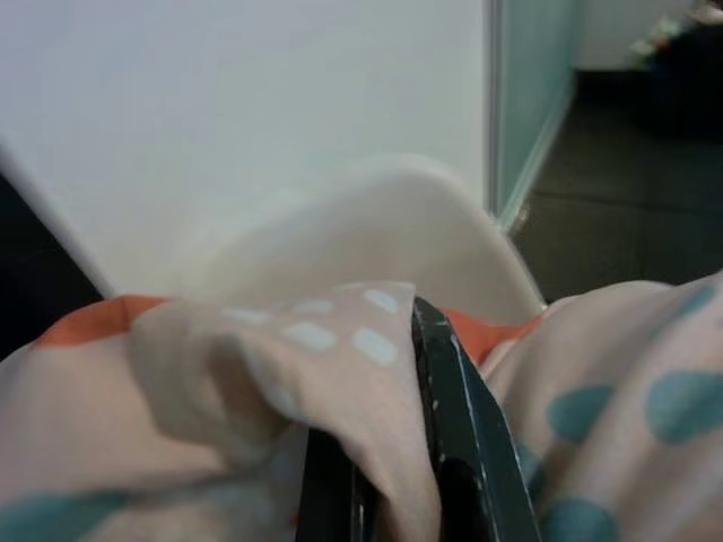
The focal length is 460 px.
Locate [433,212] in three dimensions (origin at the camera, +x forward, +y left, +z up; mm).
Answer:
(432, -63, 54)

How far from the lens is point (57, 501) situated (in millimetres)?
81

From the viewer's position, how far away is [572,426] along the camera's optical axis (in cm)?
8.0

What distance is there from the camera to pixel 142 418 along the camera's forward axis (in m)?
0.08

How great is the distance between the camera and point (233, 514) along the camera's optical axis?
8.3cm

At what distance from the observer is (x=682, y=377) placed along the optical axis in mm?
76

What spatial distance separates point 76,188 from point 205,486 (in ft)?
0.96

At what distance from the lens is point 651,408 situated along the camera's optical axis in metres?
0.07

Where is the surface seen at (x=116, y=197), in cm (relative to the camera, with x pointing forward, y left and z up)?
(33.2, 18.1, 5.3)

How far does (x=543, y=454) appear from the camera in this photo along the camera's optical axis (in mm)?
80

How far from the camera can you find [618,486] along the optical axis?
70 millimetres

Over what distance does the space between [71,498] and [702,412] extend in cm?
10.6

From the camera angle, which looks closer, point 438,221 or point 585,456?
point 585,456

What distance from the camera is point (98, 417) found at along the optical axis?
8.3cm

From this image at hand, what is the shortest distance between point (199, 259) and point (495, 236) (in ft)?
0.88

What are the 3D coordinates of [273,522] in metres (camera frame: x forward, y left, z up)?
(0.082, 0.016, -0.045)

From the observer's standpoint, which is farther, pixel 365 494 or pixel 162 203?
pixel 162 203

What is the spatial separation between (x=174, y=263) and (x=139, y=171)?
0.08 metres

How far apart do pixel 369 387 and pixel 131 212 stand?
1.097 ft

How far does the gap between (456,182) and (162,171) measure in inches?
9.95

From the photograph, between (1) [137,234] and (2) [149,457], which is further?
(1) [137,234]
